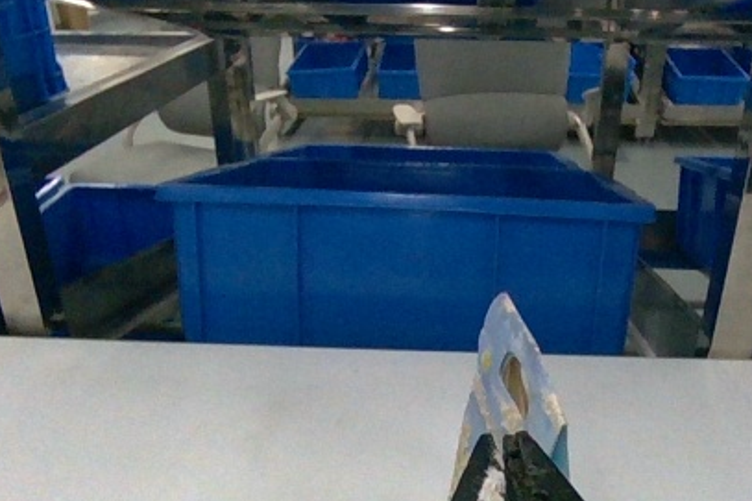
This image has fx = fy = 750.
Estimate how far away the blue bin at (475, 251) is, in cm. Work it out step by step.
Physical size ≈ 43.7 cm
Edge pixels: (179, 246), (637, 255)
Size in pixels = sqrt((637 - 179)^2 + (255 - 246)^2) = 458 px
Distance from the camera = focal length * physical size / size in pixels = 750 * 43.7 / 458 = 71.6 cm
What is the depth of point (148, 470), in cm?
52.8
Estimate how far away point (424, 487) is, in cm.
51.6
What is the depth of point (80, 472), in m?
0.525
